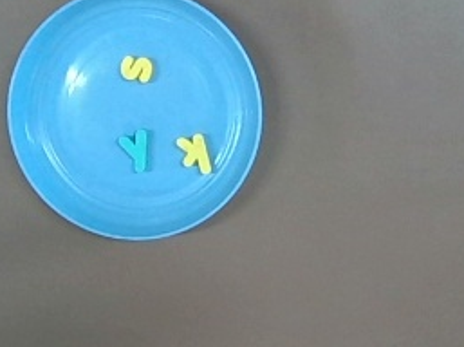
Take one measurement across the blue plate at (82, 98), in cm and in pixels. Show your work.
Physical span: about 19.7 cm
Edges: (8, 112), (260, 112)
Span in pixels = 260 - 8 = 252 px
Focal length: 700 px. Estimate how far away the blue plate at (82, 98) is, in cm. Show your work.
Distance from the camera = focal length * physical span / span in pixels = 700 * 19.7 / 252 = 54.7 cm
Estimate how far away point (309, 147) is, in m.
0.57
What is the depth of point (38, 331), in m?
0.59
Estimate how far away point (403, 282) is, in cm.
58.5
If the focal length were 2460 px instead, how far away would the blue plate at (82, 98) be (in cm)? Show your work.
Distance from the camera = focal length * physical span / span in pixels = 2460 * 19.7 / 252 = 192.3 cm
